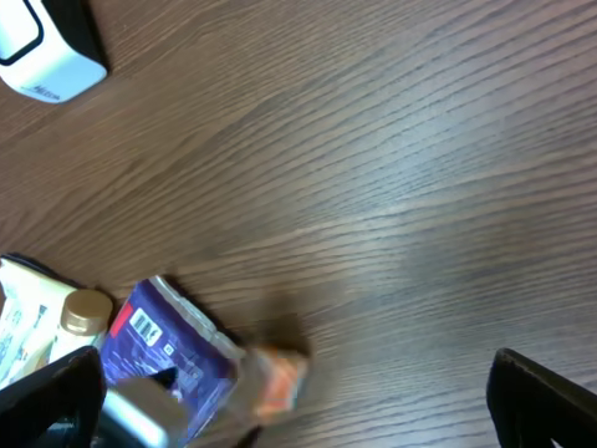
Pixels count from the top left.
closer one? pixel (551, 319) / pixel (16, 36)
pixel (551, 319)
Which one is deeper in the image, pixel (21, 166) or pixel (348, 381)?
pixel (21, 166)
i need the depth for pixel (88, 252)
459 mm
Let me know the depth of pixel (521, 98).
293 mm
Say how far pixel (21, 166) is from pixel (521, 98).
533 mm
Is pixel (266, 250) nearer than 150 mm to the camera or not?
nope
